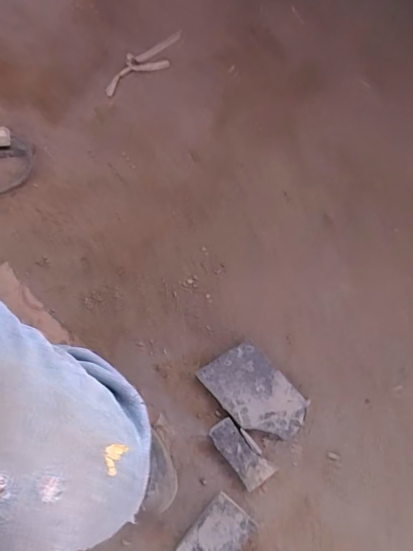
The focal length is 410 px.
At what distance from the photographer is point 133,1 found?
98.9cm

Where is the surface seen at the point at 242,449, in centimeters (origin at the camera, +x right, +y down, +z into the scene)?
(5.8, 29.2, 66.1)

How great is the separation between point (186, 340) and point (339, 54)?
817mm

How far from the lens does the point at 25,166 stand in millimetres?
831

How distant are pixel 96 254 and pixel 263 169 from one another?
0.381m

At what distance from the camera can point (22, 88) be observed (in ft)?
2.825

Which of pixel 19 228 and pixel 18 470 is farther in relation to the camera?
pixel 19 228

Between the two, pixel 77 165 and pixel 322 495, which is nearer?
pixel 322 495

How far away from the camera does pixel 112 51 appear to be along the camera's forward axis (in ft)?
3.048

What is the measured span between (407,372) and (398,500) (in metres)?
0.218

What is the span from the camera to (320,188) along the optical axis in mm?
865

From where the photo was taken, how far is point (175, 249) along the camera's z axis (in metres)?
0.811

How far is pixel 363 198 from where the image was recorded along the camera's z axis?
86.7 cm

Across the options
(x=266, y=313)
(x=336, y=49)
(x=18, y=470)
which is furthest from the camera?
(x=336, y=49)

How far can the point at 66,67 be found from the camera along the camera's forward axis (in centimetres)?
91.0

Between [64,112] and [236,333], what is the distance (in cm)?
55.8

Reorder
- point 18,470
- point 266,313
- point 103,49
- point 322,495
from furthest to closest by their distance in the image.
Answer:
point 103,49, point 266,313, point 322,495, point 18,470

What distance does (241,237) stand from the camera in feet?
2.684

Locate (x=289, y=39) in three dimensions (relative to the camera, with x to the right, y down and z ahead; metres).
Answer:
(0.197, -0.566, 1.093)

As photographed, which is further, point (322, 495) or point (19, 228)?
point (19, 228)

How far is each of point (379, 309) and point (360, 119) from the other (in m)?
0.419

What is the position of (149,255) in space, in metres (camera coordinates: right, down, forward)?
(-0.112, -0.034, 0.799)

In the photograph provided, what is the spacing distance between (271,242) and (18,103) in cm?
58.5
